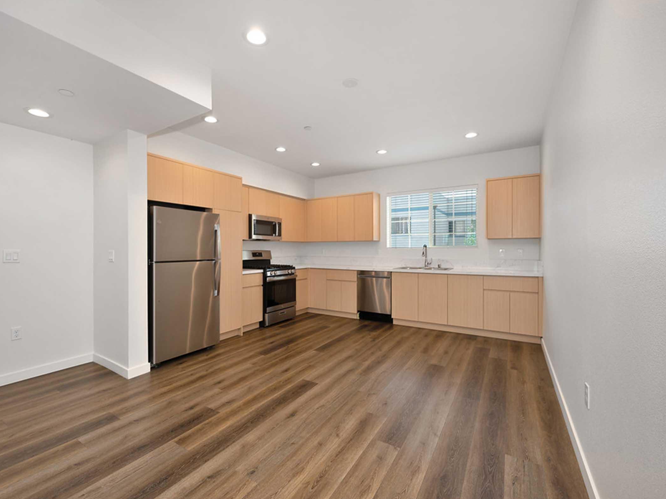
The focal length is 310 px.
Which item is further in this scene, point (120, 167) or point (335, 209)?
point (335, 209)

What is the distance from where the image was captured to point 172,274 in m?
3.31

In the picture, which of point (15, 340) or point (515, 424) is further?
point (15, 340)

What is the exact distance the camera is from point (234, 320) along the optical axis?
4.21 m

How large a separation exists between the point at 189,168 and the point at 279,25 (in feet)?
7.04

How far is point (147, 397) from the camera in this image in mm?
2534

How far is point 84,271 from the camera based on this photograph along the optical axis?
10.8 feet

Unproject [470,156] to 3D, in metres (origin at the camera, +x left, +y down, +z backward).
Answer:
(-2.17, -1.48, -5.08)

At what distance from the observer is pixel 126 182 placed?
2950 millimetres

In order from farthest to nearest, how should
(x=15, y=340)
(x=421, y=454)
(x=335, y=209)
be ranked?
(x=335, y=209), (x=15, y=340), (x=421, y=454)

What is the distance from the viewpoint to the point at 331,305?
5586mm

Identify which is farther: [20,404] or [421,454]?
[20,404]

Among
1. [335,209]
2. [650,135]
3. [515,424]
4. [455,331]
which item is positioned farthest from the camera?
[335,209]

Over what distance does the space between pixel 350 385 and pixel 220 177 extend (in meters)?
3.00

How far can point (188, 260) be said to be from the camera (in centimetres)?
348

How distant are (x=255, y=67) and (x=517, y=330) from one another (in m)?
4.23

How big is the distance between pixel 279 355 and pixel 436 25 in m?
3.33

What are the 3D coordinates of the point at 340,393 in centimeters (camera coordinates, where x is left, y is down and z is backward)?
(-5, 123, -265)

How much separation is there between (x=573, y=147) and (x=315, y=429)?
2.51 m

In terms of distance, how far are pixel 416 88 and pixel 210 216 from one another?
2.63 metres

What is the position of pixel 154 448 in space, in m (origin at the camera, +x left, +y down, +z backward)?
(1.13, 1.25, -1.88)

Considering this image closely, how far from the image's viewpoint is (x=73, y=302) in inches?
127

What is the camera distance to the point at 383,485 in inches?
64.6
